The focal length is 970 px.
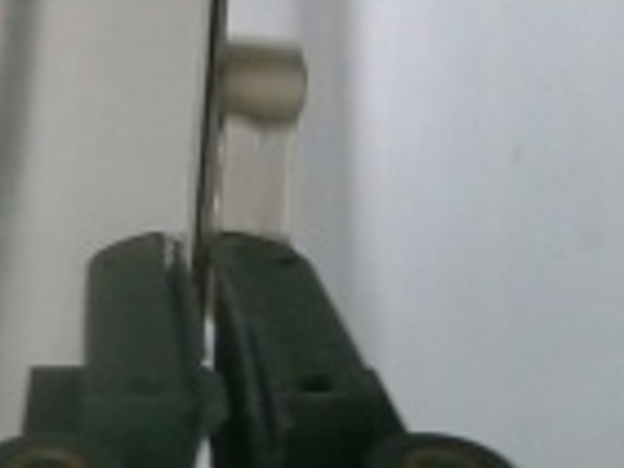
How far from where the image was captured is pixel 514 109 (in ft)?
0.70

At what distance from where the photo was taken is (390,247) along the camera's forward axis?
8.01 inches

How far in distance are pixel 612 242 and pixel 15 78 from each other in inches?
5.02

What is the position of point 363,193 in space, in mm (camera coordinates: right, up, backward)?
(9, 8, -206)

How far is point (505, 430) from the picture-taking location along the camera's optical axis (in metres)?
0.20

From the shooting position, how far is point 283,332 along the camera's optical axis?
0.294ft

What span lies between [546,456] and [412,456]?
0.13 metres

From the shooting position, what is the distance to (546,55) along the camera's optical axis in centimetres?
21.7

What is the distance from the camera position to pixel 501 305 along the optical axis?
7.99 inches

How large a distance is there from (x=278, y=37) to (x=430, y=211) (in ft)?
0.16

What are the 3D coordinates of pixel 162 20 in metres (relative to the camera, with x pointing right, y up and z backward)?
(-0.033, 0.047, -0.212)

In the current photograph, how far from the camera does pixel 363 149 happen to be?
208mm

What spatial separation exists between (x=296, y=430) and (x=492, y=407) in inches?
4.92

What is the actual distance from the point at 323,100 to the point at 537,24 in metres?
0.05

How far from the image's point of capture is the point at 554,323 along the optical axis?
0.20 m

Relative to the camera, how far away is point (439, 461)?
77 mm

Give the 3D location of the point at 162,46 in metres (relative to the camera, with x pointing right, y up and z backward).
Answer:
(-0.033, 0.041, -0.210)
